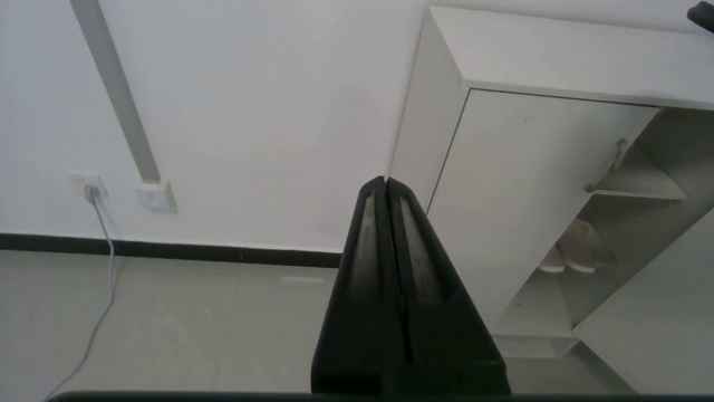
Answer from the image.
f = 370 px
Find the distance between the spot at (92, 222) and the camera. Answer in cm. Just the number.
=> 103.3
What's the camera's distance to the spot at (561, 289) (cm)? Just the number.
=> 103.2
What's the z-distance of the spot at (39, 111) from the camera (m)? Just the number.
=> 0.782
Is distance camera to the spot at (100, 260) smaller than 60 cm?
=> No
